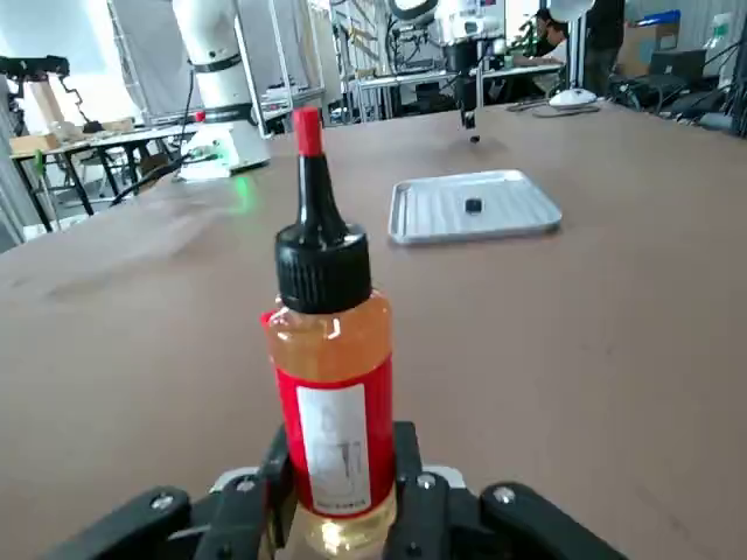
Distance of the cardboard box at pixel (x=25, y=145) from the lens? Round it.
278 cm

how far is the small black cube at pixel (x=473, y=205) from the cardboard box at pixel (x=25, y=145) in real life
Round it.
325 cm

